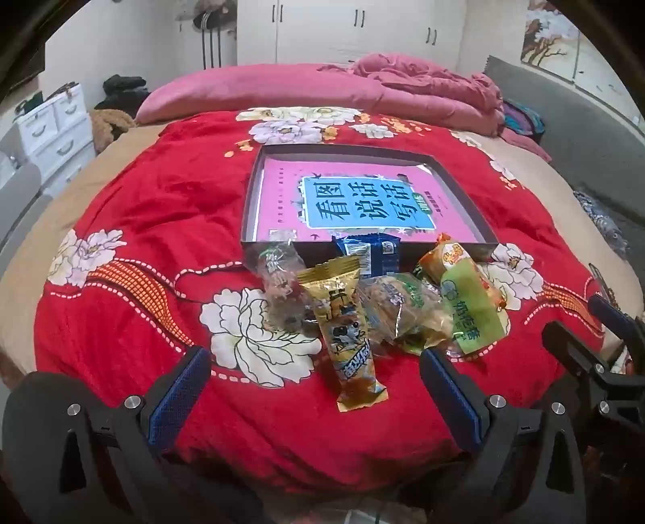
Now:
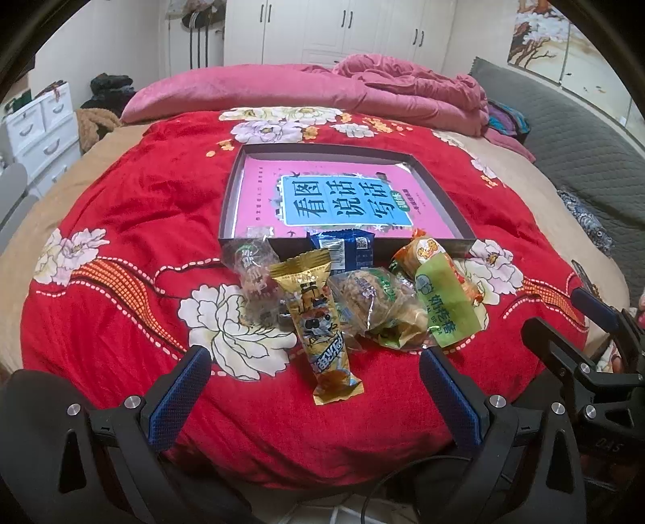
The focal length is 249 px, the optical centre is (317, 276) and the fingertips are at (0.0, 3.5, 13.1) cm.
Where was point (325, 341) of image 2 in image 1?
[353, 348]
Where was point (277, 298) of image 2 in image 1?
[302, 303]
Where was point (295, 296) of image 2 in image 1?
[323, 303]
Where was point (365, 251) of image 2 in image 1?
[391, 256]
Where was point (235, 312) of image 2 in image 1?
[258, 317]
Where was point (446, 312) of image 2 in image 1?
[470, 319]
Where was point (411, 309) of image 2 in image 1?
[437, 316]
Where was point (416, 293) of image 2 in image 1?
[442, 299]
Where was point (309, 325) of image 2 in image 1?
[337, 333]
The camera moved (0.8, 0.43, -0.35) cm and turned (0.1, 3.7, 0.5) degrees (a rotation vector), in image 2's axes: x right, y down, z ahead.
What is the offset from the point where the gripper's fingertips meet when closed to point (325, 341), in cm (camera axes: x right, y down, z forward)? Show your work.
In image 1: (353, 348)
Lens distortion: small
With the camera's turn undone = (353, 348) rotated by (-0.1, -3.7, -0.5) degrees = (337, 348)
Disparity in x = 337 - 325 = 12 px
Pixels from centre = 337 - 317 = 20 px
Depth = (focal length * move right - pixels from centre * move ahead) / disparity = (249 * 0.8 - 20 * (-0.35)) / 12 = (199.2 - (-7)) / 12 = 206.2 / 12 = 17.2 cm
Right of the camera = (x - centre x) * depth / focal length = (325 - 317) * 17.2 / 249 = 0.6 cm
Down from the camera = (y - centre y) * depth / focal length = (341 - 276) * 17.2 / 249 = 4.5 cm
From the fingertips = (right, down, depth) - fingertips = (0.6, 4.5, 17.2) - (0.0, 3.5, 13.1) = (0.6, 1.0, 4.1) cm
Between the fingers? no
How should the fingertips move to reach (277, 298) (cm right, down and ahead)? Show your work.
In image 1: (302, 303)
Lens distortion: small
With the camera's turn undone = (302, 303) rotated by (-0.1, -3.7, -0.5) degrees = (286, 304)
Disparity in x = 286 - 277 = 9 px, too small to triangulate
Depth by eye: about 19.8 cm
Right of the camera = (x - centre x) * depth / focal length = (277 - 317) * 19.8 / 249 = -3.2 cm
Down from the camera = (y - centre y) * depth / focal length = (298 - 276) * 19.8 / 249 = 1.7 cm
From the fingertips = (right, down, depth) - fingertips = (-3.2, 1.7, 19.8) - (0.0, 3.5, 13.1) = (-3.2, -1.8, 6.7) cm
Between the fingers? no
